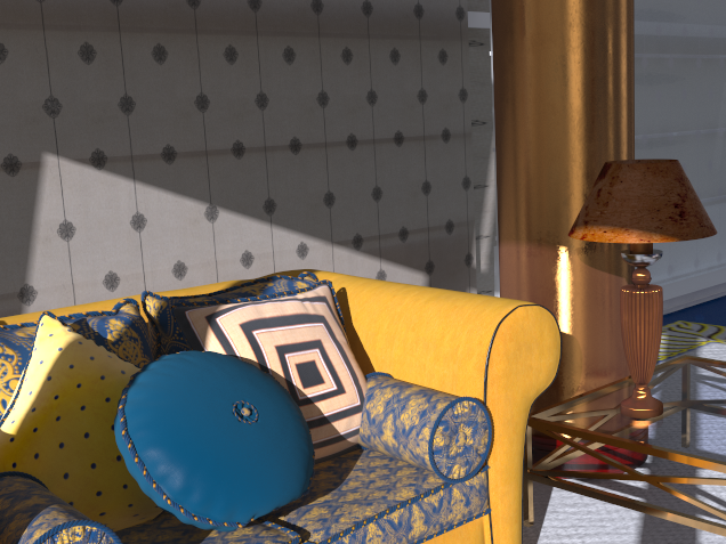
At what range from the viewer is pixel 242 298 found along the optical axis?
2696 millimetres

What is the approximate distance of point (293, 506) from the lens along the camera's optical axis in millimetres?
2434

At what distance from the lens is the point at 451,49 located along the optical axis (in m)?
5.40

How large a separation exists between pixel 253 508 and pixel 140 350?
1.92ft

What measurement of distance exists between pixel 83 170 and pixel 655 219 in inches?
91.8

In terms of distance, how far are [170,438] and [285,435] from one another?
0.27m

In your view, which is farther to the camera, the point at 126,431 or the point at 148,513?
the point at 148,513

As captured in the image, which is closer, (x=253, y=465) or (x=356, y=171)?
(x=253, y=465)

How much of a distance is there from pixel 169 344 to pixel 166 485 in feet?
2.11

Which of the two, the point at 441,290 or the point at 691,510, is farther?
the point at 691,510

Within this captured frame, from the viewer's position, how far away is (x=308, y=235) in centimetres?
488

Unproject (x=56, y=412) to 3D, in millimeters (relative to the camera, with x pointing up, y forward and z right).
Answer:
(-299, 2210, -647)

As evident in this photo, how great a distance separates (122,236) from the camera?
4.25 m

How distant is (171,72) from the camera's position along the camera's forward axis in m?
4.34

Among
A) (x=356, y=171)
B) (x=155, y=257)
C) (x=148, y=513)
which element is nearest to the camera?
(x=148, y=513)

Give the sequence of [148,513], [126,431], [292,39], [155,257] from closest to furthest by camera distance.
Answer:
[126,431] → [148,513] → [155,257] → [292,39]

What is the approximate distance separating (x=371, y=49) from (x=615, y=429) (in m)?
7.08

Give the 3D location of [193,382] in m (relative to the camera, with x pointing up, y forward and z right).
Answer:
(-0.24, 2.24, -0.37)

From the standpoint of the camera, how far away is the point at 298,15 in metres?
4.74

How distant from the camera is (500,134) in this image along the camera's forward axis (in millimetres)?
3555

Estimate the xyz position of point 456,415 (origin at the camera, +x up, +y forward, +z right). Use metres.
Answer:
(-0.35, 2.45, 0.23)

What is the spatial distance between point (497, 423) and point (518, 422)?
0.26 feet

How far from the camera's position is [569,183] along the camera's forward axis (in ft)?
11.2
